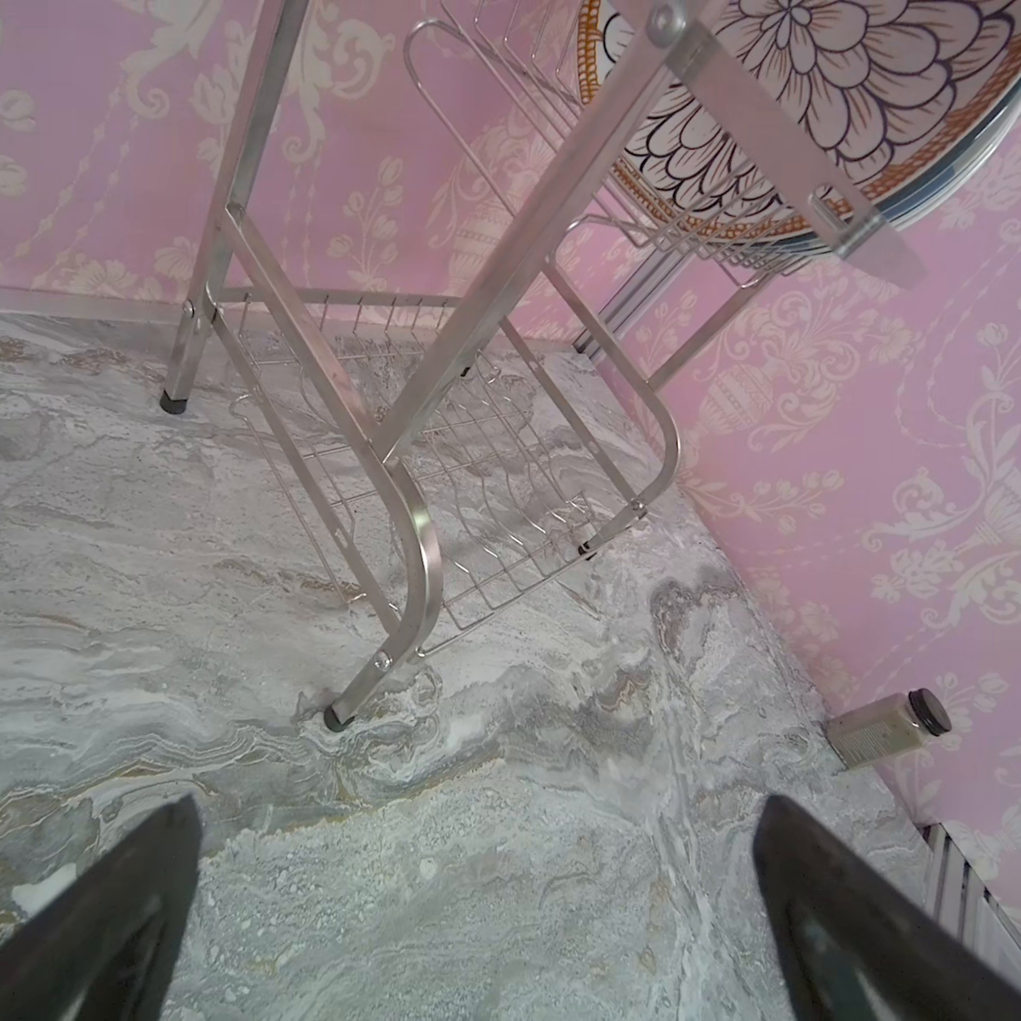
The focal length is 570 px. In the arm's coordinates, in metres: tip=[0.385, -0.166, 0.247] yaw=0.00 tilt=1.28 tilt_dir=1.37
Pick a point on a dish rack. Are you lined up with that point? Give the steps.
Dish rack: pixel (463, 498)
Spot straight below the gripper: (160, 987)
Offset right in the image: about 0.143 m
Offset up in the image: about 0.329 m
Image right, in the arm's axes = (cos(yaw), sin(yaw)) = (cos(0.00), sin(0.00)) = (1.000, 0.000)
Image up, in the arm's axes = (-sin(yaw), cos(yaw)) = (0.000, 1.000)
Move = offset right * image right + offset up * image up = 0.143 * (1.000, 0.000) + 0.329 * (0.000, 1.000) = (0.143, 0.329) m
New position = tip + move = (0.385, -0.166) + (0.143, 0.329) = (0.528, 0.163) m
Length of the move = sqrt(0.143^2 + 0.329^2) = 0.359 m
Lined up (within 0.02 m)? 0.359 >= 0.02, so no
